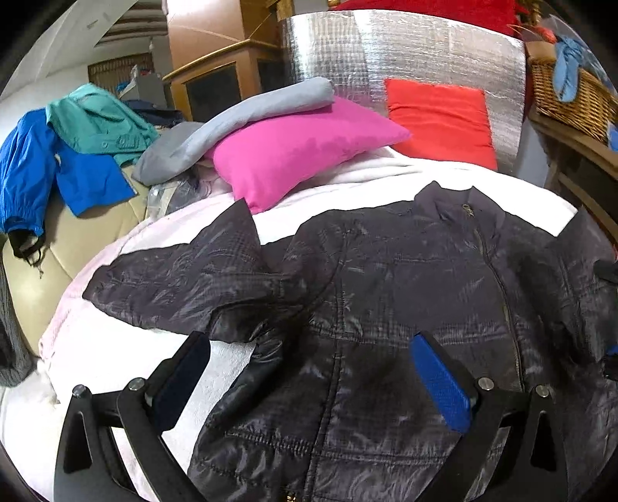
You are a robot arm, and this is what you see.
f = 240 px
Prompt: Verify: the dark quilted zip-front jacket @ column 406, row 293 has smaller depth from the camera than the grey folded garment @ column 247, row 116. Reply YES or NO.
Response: YES

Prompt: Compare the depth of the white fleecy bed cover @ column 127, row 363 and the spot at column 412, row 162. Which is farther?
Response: the spot at column 412, row 162

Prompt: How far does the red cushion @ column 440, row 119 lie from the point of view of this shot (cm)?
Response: 60 centimetres

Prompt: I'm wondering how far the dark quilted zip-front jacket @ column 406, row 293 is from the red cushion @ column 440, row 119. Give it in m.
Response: 0.74 metres

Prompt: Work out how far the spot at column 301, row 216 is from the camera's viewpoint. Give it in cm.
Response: 38 centimetres

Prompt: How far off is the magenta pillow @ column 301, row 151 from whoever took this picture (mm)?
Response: 383 millimetres

